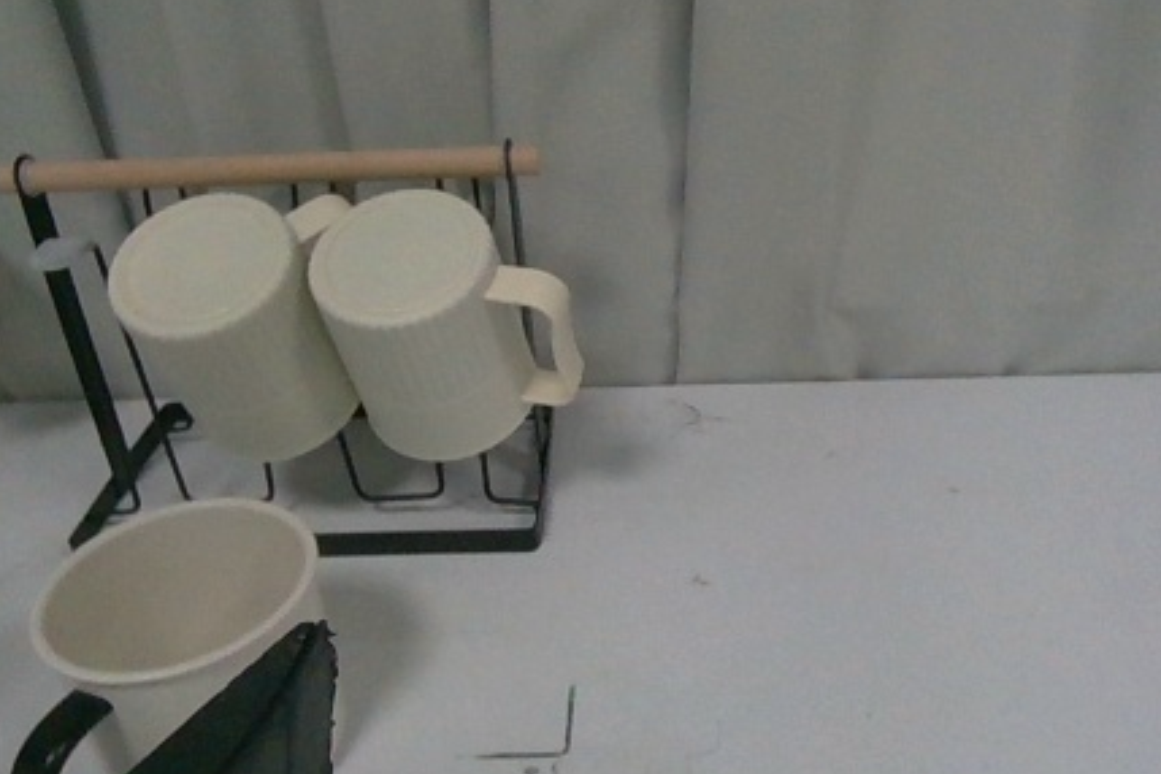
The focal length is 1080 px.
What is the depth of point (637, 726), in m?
0.424
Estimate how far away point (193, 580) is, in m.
0.418
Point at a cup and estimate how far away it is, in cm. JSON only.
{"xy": [171, 604], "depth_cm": 41.7}
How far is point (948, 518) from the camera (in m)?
0.531
